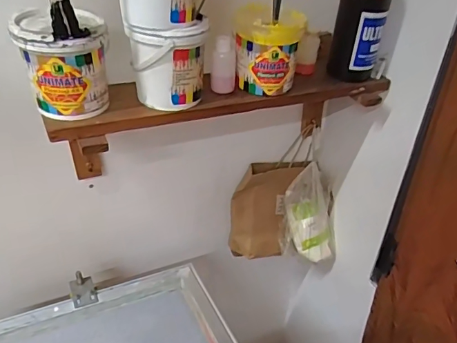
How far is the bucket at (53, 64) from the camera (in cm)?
63.7
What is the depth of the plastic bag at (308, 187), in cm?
110.9
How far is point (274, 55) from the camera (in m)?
0.69
